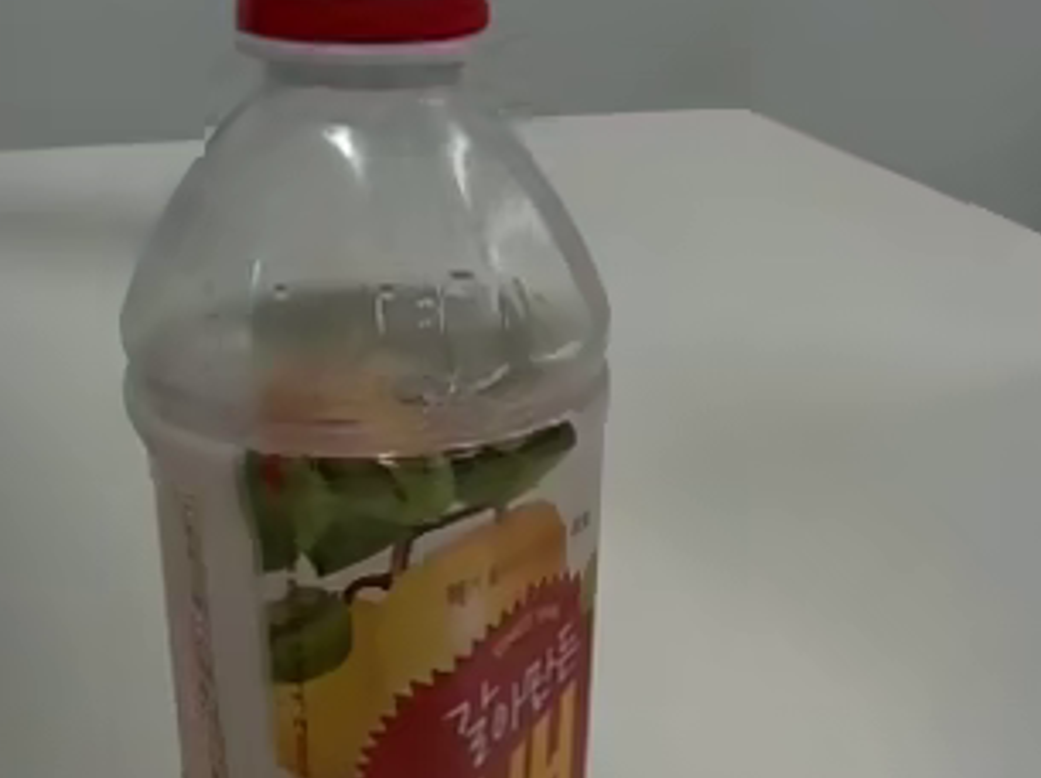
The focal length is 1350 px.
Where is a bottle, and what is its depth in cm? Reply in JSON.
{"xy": [366, 383], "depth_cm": 16.2}
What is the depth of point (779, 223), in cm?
77.2
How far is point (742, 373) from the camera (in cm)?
56.4
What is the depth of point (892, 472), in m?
0.48
